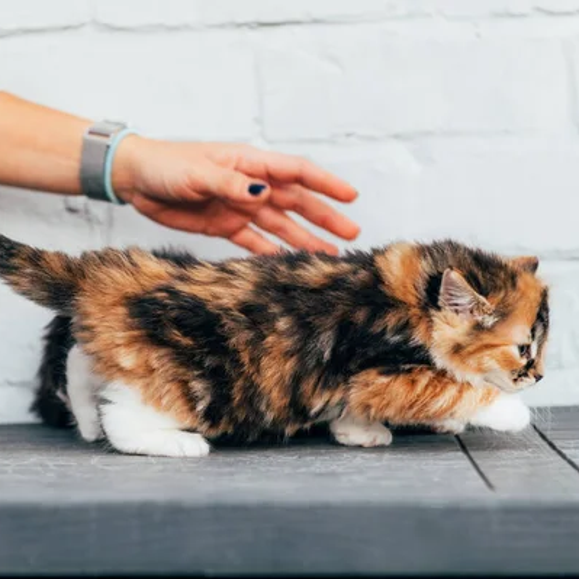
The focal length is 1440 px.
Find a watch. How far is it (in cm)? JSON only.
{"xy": [97, 160], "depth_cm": 102.2}
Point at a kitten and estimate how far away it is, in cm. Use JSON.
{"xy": [276, 341], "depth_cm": 90.0}
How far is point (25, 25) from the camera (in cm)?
108.3
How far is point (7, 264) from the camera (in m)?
0.916
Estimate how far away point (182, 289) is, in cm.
91.2
